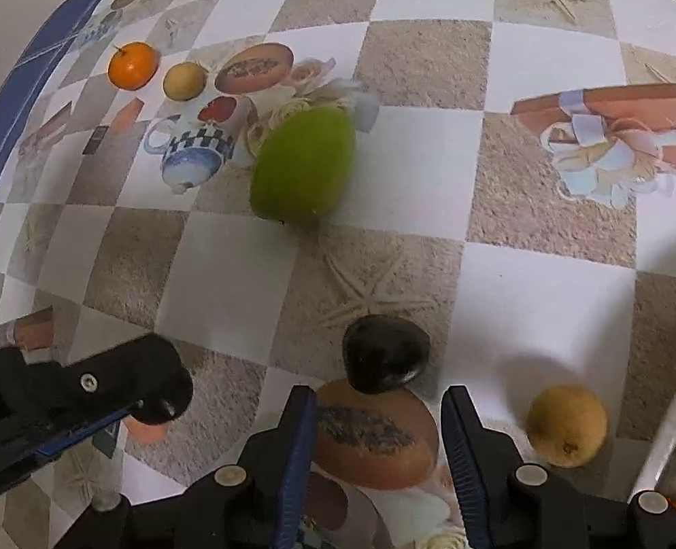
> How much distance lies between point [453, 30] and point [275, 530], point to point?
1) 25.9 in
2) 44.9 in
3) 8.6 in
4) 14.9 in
3) 8.6 in
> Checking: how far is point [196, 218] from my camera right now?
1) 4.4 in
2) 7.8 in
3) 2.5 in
2) 7.8 in
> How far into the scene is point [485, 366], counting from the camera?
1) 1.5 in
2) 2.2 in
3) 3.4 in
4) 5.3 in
4) 5.3 in
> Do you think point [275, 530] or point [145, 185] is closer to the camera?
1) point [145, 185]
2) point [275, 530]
2) point [275, 530]
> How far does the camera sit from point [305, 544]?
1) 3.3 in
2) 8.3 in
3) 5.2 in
3) 5.2 in
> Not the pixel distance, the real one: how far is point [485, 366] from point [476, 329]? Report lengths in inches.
0.5 in.
